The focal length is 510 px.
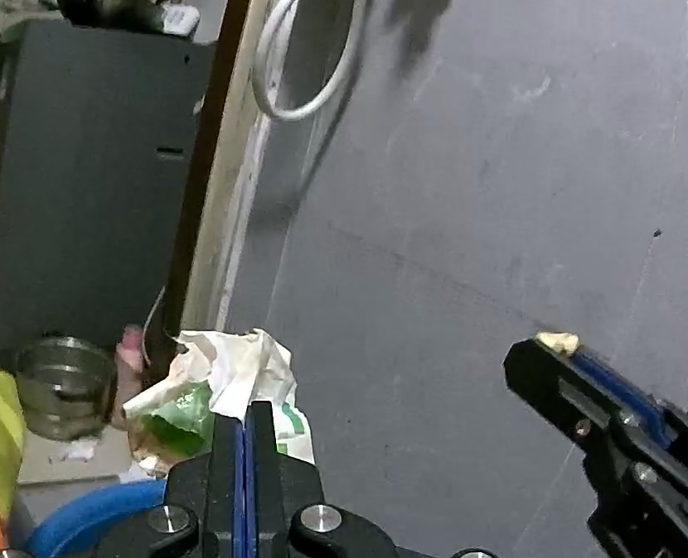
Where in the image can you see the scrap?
(554, 343)

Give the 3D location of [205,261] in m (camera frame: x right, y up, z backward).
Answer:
(-0.242, 0.032, -0.872)

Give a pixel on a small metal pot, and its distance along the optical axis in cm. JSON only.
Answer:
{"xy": [64, 388], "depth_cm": 87.8}

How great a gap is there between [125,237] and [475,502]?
0.929m

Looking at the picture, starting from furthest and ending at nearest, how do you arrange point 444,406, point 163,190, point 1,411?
point 163,190
point 444,406
point 1,411

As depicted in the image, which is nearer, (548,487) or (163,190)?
(548,487)

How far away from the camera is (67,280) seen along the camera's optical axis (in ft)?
3.376

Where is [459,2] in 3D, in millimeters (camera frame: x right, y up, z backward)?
(185, 393, -646)

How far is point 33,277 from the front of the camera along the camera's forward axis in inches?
38.17

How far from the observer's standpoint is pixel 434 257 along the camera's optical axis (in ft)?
2.250

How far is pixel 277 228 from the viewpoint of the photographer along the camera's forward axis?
2.963 feet

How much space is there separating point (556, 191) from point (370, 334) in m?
0.350

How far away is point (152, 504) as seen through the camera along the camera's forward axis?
343 millimetres

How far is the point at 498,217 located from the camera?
24.17 inches

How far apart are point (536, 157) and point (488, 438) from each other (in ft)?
1.127

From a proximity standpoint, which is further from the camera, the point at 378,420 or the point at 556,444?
the point at 378,420

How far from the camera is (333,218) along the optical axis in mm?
835

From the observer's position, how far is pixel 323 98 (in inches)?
30.12

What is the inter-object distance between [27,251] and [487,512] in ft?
3.294
